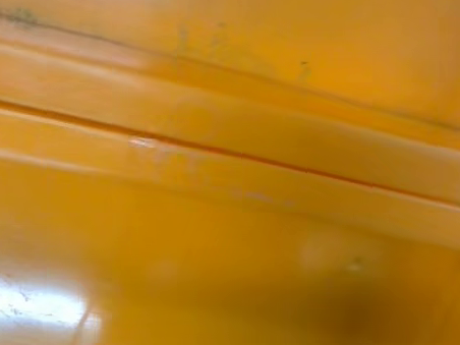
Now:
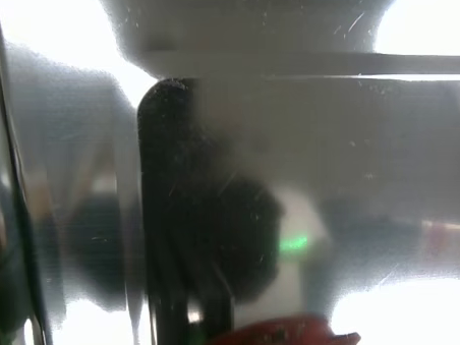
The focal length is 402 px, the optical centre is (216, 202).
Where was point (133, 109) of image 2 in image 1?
out of view
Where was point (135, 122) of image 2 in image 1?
out of view
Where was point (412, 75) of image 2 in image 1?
out of view
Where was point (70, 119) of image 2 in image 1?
out of view
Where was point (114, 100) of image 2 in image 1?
out of view
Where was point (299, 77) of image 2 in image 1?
out of view
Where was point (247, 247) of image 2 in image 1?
out of view
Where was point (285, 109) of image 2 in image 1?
out of view
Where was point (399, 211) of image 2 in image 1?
out of view
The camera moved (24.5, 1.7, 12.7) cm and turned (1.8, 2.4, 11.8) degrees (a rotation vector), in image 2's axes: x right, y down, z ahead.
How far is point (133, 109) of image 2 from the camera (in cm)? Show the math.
In image 1: out of view, so can't triangulate
Estimated depth ≈ 9.3 cm
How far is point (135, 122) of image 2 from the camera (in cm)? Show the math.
In image 1: out of view, so can't triangulate
Estimated depth ≈ 9.4 cm
